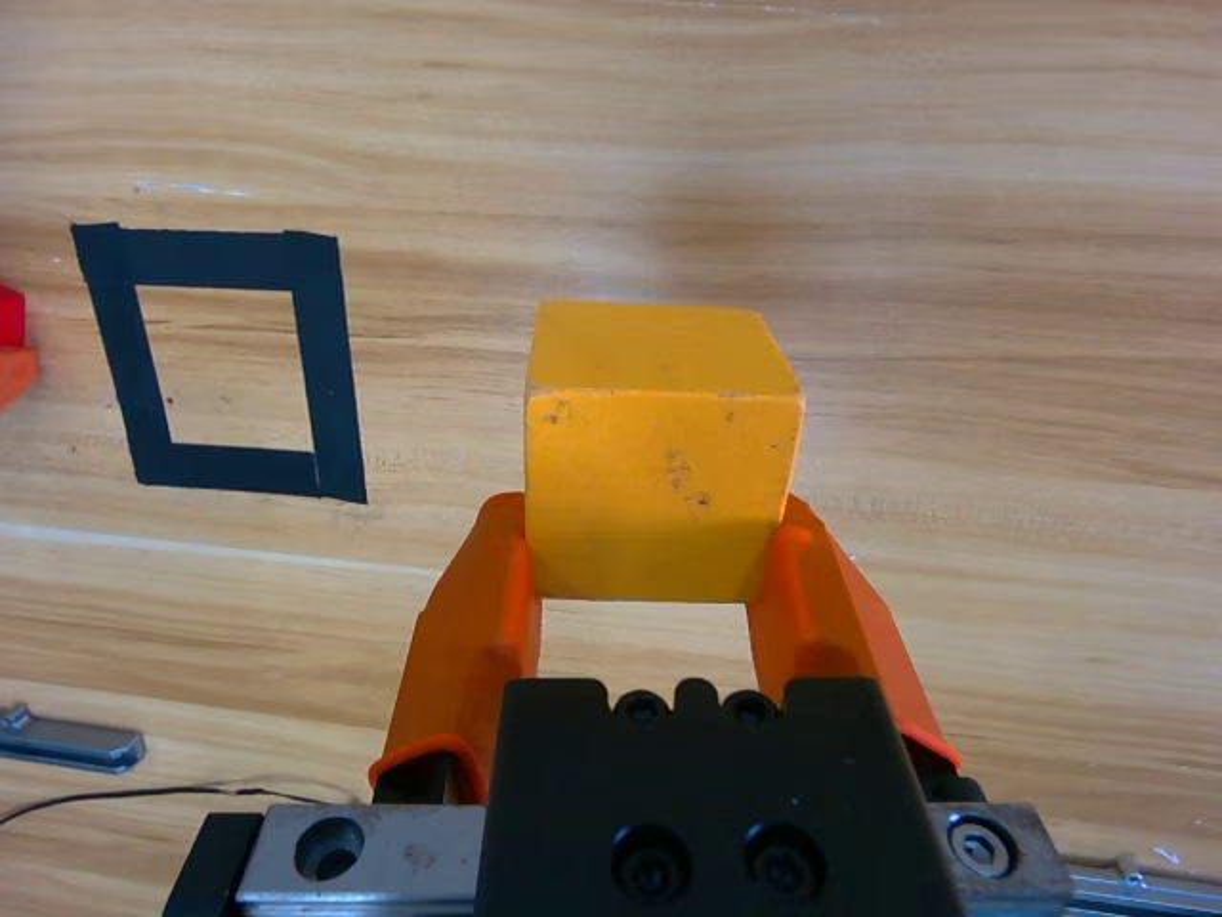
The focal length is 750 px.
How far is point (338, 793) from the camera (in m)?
0.37
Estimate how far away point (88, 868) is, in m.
0.43
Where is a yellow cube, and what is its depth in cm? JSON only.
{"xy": [659, 453], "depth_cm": 12.0}
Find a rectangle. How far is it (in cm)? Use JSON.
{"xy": [226, 362], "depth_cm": 28.0}
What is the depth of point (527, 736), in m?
0.08
